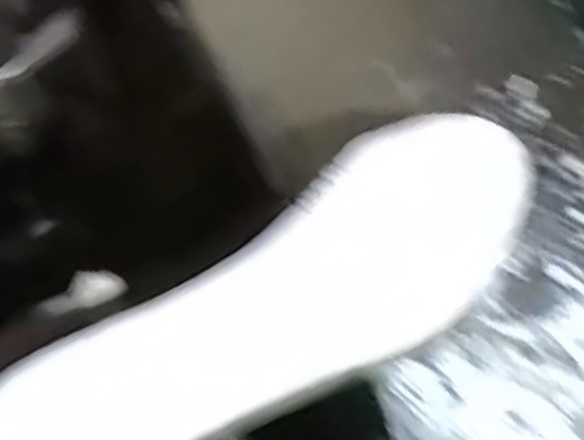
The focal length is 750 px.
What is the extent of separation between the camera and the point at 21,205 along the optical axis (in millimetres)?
989

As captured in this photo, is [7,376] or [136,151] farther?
[136,151]

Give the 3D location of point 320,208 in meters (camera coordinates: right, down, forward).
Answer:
(0.012, -0.005, 0.326)

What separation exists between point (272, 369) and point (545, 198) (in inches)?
7.91

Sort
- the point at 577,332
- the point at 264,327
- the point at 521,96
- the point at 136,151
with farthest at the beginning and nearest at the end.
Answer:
the point at 136,151, the point at 521,96, the point at 577,332, the point at 264,327

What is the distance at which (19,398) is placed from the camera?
280 millimetres

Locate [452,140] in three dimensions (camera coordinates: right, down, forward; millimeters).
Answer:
(75, -37, 354)

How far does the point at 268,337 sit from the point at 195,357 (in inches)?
1.22

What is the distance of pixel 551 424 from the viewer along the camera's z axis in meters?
0.356

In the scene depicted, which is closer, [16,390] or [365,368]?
[16,390]

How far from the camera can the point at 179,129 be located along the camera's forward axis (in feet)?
3.301

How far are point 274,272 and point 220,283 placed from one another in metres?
0.024

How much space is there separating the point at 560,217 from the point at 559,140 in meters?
0.053

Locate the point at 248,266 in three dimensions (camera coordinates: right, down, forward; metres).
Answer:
(-0.018, 0.019, 0.310)

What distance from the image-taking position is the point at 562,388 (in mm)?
363

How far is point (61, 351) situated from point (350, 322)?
0.119m

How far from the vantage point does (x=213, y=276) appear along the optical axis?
1.005 ft

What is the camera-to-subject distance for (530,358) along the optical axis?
370mm

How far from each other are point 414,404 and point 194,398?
0.378 ft

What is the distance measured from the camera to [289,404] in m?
0.306

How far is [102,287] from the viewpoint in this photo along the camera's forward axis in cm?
32.8

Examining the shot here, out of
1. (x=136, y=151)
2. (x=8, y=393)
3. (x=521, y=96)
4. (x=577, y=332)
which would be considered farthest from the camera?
(x=136, y=151)
